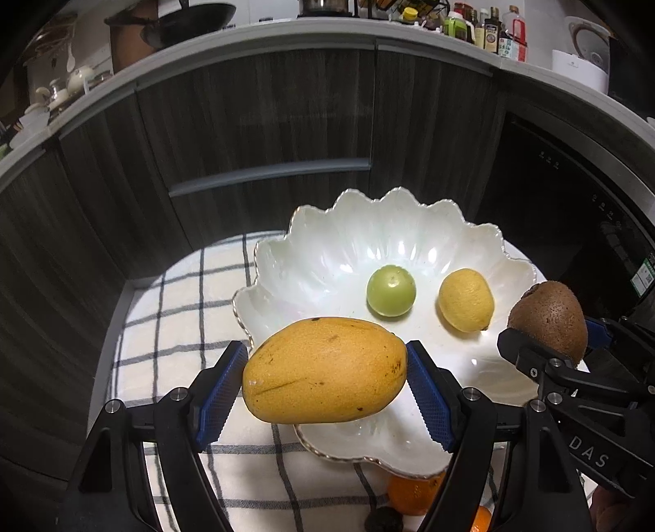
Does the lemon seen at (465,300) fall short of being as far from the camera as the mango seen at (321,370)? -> no
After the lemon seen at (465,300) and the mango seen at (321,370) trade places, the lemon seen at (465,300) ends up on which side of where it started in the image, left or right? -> left
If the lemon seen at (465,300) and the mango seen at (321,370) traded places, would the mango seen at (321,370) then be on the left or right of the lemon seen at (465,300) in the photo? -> right
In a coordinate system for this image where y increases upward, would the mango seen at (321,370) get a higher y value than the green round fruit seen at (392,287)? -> no
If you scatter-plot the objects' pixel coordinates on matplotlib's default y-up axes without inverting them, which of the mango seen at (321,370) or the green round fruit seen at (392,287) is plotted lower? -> the green round fruit
